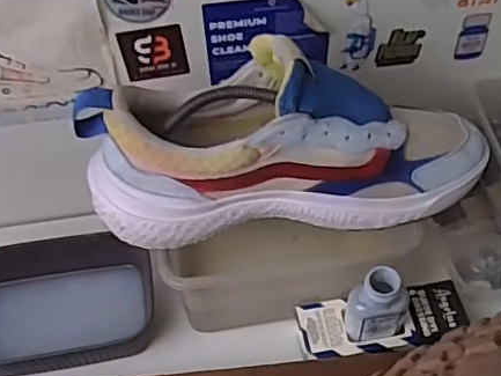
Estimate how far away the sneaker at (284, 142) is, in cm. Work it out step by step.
Opposite edges: (86, 177), (485, 139)
Real span across the line of sight ≈ 29.0 cm
Span in the image = √((485 - 86)² + (177 - 139)²) = 401 px
Focal length ≈ 640 px
Depth = focal length · real span / span in the image = 640 · 29.0 / 401 = 46.3 cm
